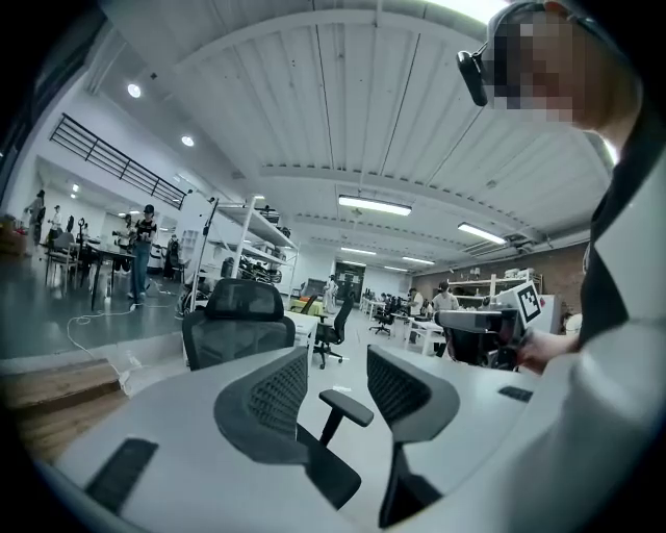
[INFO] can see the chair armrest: true
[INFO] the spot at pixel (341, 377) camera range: 190 centimetres
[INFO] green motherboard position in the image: green motherboard not found
